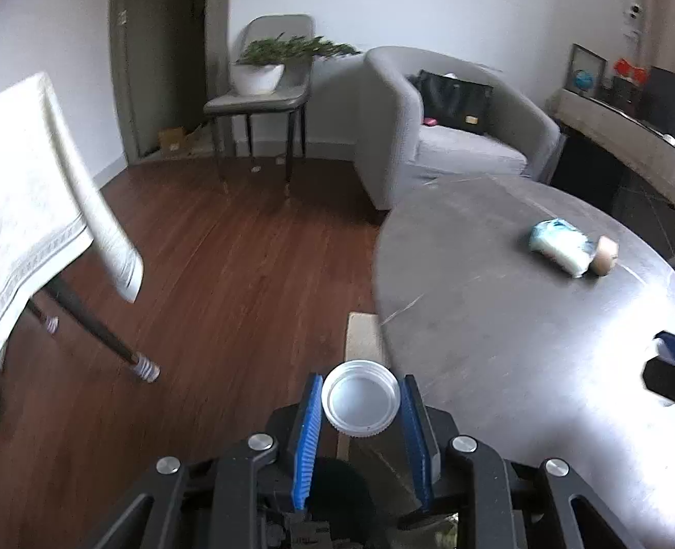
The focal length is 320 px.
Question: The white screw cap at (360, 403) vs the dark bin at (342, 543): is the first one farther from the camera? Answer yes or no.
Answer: No.

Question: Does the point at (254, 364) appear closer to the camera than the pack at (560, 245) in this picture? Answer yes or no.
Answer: No.

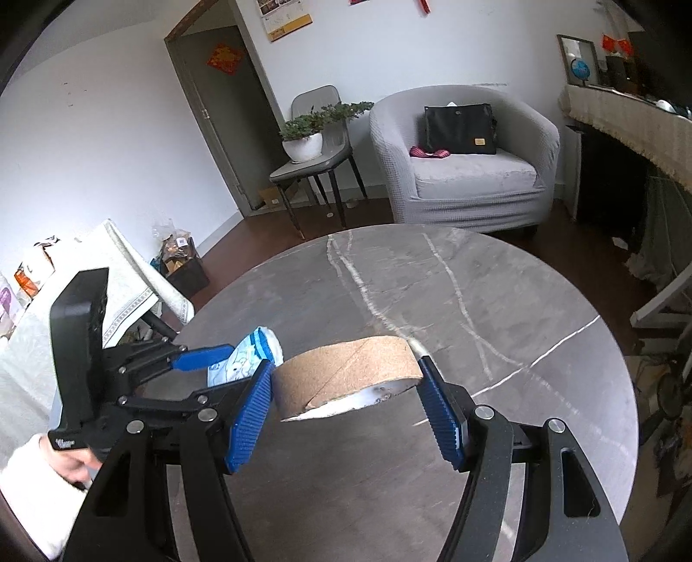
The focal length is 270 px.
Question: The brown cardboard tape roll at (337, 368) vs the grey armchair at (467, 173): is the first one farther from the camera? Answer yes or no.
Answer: No.

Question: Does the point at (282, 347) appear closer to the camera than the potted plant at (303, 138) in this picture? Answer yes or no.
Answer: Yes.

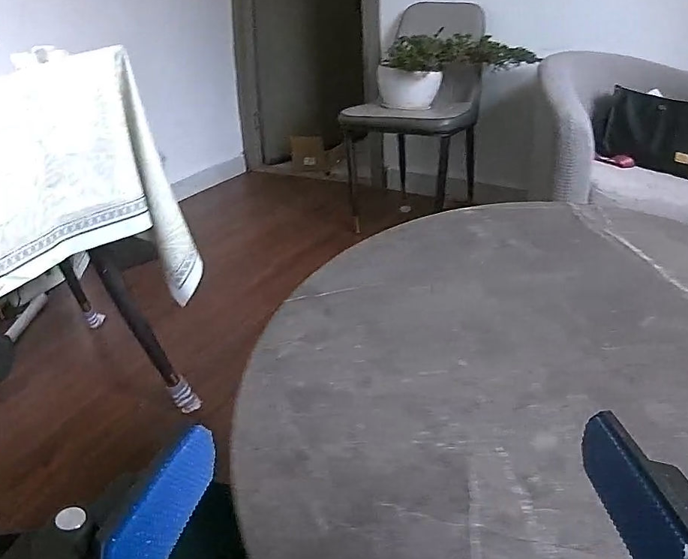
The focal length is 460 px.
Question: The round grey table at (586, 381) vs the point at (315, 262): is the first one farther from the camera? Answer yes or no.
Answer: No.

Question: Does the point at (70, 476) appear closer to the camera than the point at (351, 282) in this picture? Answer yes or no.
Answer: No.

